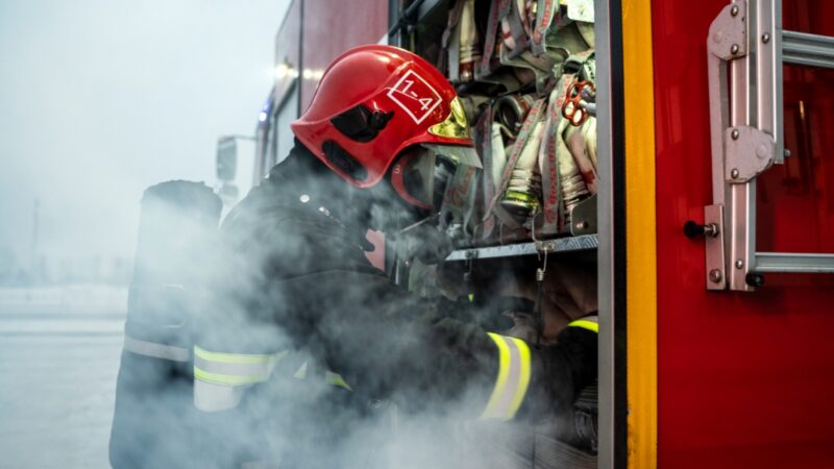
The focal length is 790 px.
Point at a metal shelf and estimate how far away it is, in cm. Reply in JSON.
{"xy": [528, 248], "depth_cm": 154.5}
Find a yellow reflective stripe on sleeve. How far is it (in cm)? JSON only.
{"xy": [234, 367], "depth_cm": 125.1}
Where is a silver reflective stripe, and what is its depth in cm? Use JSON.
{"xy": [509, 377], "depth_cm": 120.3}
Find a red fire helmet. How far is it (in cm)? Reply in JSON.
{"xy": [381, 114], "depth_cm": 145.4}
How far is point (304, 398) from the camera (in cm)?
136.3
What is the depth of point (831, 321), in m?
1.094
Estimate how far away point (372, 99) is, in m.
1.460
